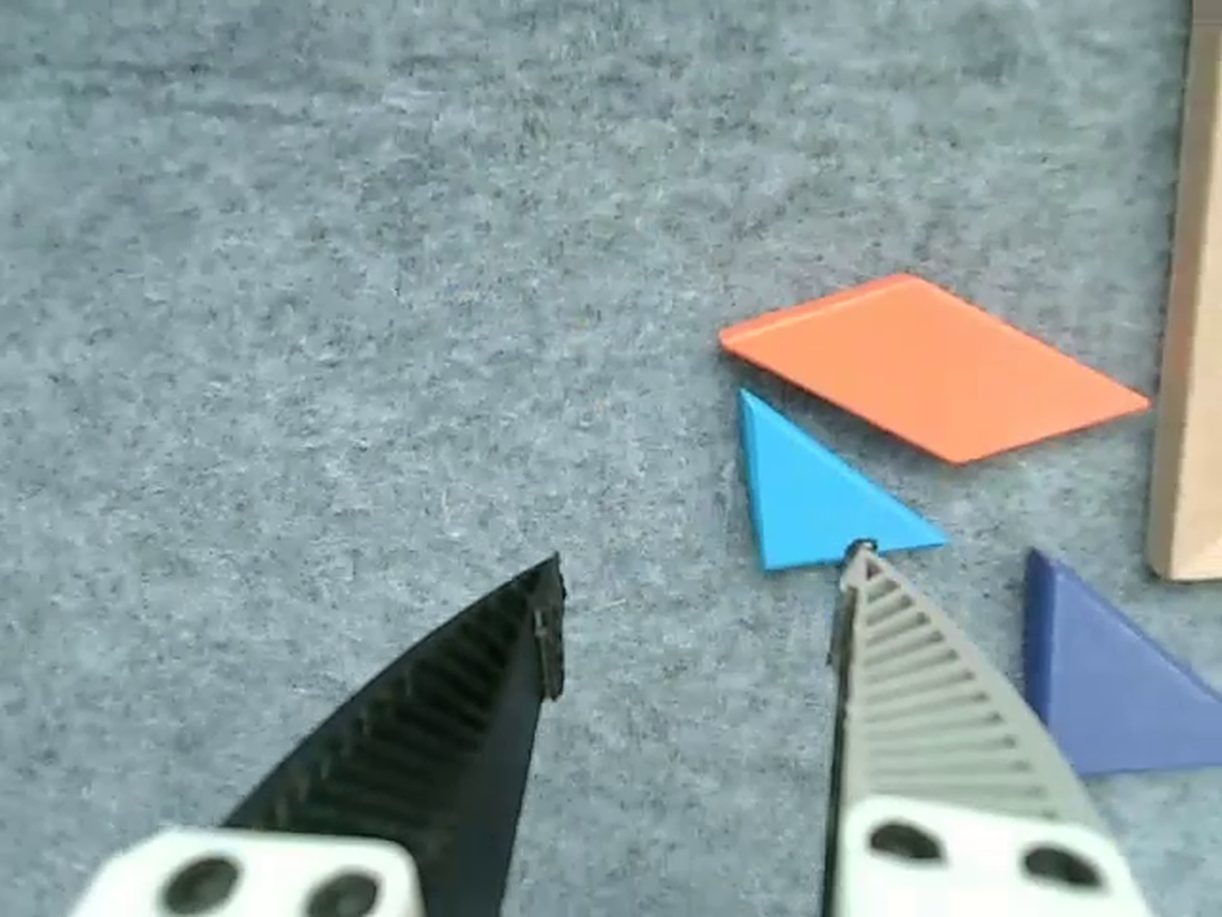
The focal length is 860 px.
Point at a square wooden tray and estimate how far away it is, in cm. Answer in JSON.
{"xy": [1188, 287], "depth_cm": 14.6}
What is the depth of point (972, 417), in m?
0.152
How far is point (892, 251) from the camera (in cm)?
15.4
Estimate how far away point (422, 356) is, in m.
0.163
